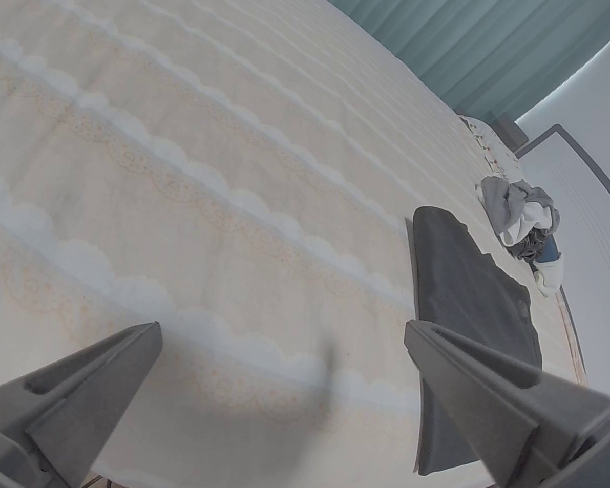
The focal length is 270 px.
(1) Is the camera more than 30 cm away from the surface at (411, 112)? Write 1 for yes and 0 for no.
Solution: 1
(2) What's the depth to the surface at (61, 273), in centimeters?
Solution: Approximately 7.9 cm.
(3) the depth at the surface at (107, 155), in centimeters?
Solution: Roughly 10.7 cm from the viewpoint.
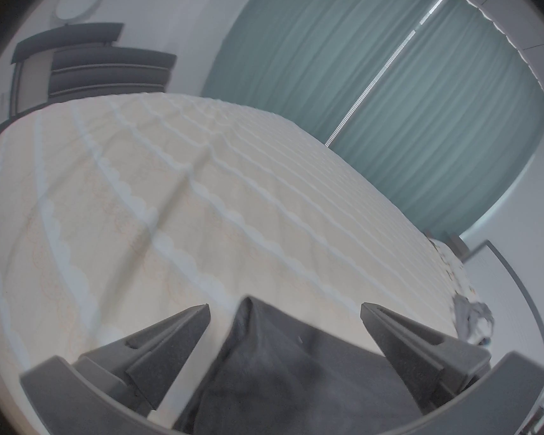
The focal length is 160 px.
(4) Is the camera more than 20 cm away from the surface at (263, 260)? Write 1 for yes and 0 for no.
Solution: 0
(5) What's the depth to the surface at (347, 314), in centimeters?
Solution: Approximately 15.9 cm.
(6) the depth at the surface at (419, 180), in centimeters?
Solution: Roughly 113.4 cm from the viewpoint.
